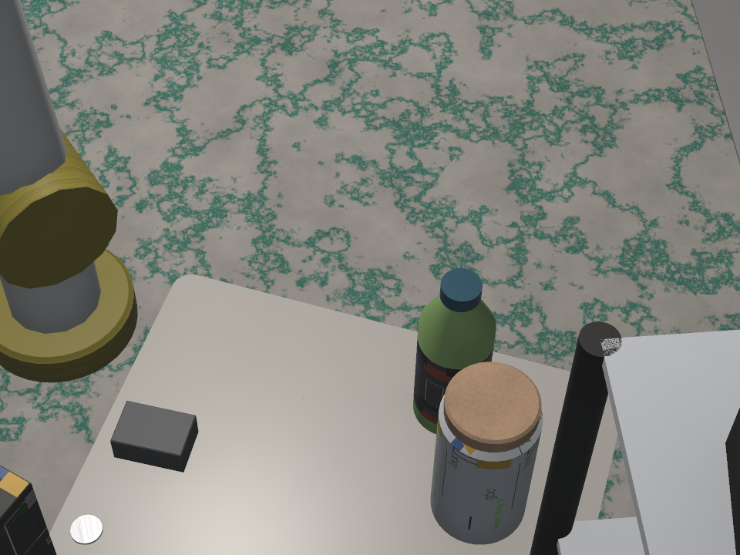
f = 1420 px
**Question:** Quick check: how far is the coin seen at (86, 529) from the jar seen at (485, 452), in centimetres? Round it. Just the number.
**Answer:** 32

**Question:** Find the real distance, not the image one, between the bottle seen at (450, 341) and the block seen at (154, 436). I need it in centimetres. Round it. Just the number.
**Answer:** 24

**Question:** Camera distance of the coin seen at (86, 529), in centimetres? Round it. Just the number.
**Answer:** 107

